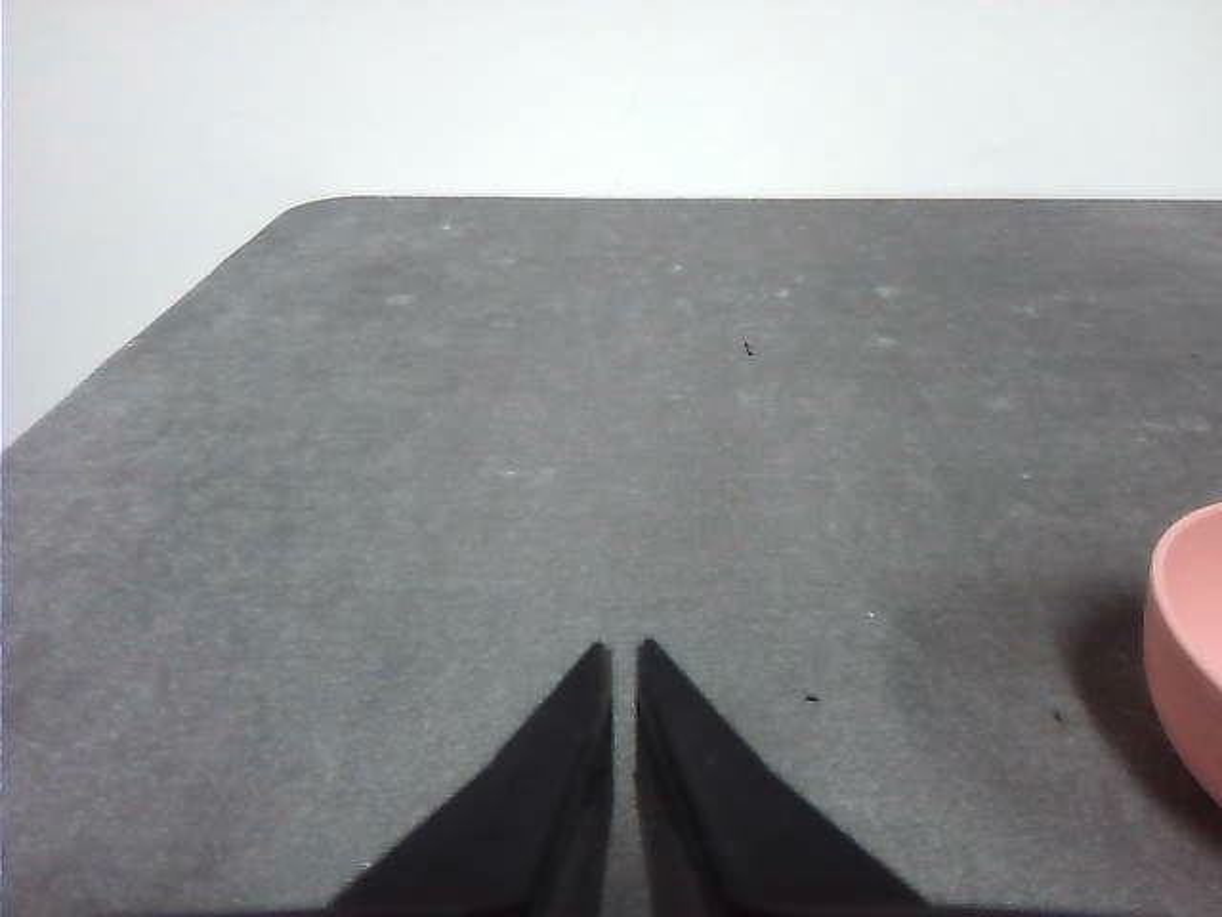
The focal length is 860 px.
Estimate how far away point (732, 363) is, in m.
0.461
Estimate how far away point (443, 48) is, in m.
0.648
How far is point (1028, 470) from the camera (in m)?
0.373
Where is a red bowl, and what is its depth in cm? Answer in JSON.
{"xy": [1188, 640], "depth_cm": 21.1}
